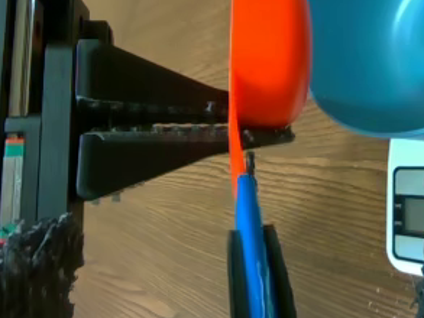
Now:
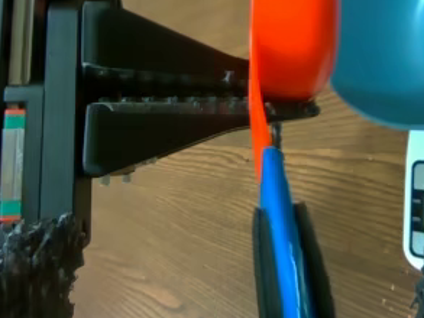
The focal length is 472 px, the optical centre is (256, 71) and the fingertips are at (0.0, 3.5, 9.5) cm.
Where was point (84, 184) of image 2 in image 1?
[77, 206]
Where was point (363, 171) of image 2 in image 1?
[349, 178]
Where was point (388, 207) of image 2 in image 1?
[372, 212]
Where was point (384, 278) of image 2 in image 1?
[369, 281]
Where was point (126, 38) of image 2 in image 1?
[116, 72]
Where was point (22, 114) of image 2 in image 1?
[21, 143]
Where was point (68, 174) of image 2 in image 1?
[63, 198]
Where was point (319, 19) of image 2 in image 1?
[292, 54]
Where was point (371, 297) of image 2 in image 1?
[357, 299]
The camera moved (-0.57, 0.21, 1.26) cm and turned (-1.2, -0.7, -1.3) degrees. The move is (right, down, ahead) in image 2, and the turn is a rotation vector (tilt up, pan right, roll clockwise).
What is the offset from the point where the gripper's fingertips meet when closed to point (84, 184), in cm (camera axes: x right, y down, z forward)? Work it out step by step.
Same point in image 1: (77, 206)
Lens distortion: small
Corrected for the turn = (77, 206) rotated by (1.2, 0.7, 1.3) degrees = (82, 191)
Disparity in y = 191 - 184 = 7 px, too small to triangulate
Estimated depth ≈ 13.3 cm
Right of the camera = (x - centre x) × depth / focal length = (84 - 256) × 13.3 / 472 = -4.8 cm
Down from the camera = (y - centre y) × depth / focal length = (184 - 71) × 13.3 / 472 = 3.2 cm
From the fingertips = (right, down, depth) - fingertips = (-4.8, 3.2, 13.3) - (0.0, 3.5, 9.5) = (-4.8, -0.3, 3.8) cm
Between the fingers? no
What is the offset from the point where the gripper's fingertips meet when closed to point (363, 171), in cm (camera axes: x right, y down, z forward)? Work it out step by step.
Same point in image 1: (349, 178)
Lens distortion: small
Corrected for the turn = (349, 178) rotated by (1.2, 0.7, 1.3) degrees = (352, 170)
Disparity in x = 352 - 363 = -11 px
Pixels from centre = 352 - 256 = 96 px
Depth = (focal length × move right - pixels from centre × move ahead) / disparity = (472 × (-0.57) - 96 × 1.26) / (-11) = (-269.04 - 120.96) / (-11) = -390 / (-11) = 35.5 cm
Right of the camera = (x - centre x) × depth / focal length = (363 - 256) × 35.5 / 472 = 8.0 cm
Down from the camera = (y - centre y) × depth / focal length = (171 - 71) × 35.5 / 472 = 7.5 cm
From the fingertips = (right, down, depth) - fingertips = (8.0, 7.5, 35.5) - (0.0, 3.5, 9.5) = (8.0, 4.0, 26.0) cm
Between the fingers? no
